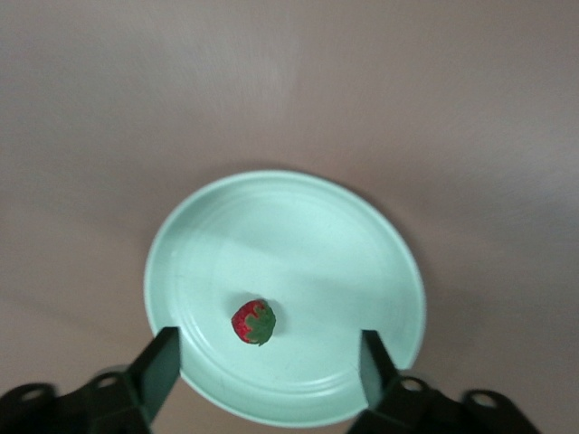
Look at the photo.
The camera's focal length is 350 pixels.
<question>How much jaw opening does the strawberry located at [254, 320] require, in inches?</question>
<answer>Around 1.2 in across.</answer>
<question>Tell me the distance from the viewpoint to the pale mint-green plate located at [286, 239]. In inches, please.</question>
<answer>The depth is 10.0 in.</answer>
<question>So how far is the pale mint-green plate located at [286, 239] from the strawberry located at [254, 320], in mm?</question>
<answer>Roughly 62 mm.</answer>
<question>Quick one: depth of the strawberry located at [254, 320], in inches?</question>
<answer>Estimated at 9.7 in.</answer>
